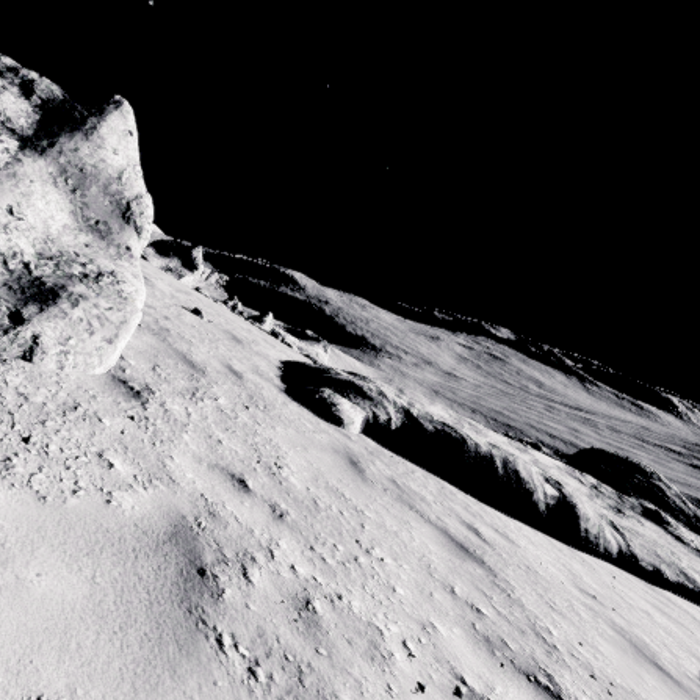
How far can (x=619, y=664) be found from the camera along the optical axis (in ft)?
17.6

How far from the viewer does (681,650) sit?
7.36 meters

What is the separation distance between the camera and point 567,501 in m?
10.9

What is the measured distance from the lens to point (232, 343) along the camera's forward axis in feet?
34.3

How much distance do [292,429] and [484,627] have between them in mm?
3218

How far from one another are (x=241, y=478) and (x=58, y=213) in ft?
11.4

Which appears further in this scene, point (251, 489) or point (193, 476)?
point (251, 489)

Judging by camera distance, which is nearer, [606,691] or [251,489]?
[251,489]

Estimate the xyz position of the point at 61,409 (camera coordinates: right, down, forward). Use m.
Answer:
(-1.98, 0.39, 3.67)

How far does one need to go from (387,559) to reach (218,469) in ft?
5.35

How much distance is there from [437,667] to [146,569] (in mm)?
1934

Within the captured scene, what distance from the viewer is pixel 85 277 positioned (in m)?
5.06

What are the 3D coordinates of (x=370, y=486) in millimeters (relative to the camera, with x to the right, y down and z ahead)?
(272, 1612, 6295)

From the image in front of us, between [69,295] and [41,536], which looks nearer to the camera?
[41,536]

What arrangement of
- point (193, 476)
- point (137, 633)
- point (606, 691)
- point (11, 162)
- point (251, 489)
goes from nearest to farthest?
point (137, 633) < point (193, 476) < point (251, 489) < point (606, 691) < point (11, 162)

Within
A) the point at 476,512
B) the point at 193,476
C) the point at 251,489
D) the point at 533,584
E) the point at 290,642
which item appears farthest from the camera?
the point at 476,512

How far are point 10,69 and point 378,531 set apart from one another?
626 cm

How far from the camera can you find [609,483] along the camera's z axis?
20948mm

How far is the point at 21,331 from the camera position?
4.10m

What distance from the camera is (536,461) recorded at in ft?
60.8

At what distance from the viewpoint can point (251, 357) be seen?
33.1 feet

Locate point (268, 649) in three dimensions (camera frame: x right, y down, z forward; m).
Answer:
(-0.38, 1.44, 2.66)

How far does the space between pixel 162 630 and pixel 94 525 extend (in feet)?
2.26
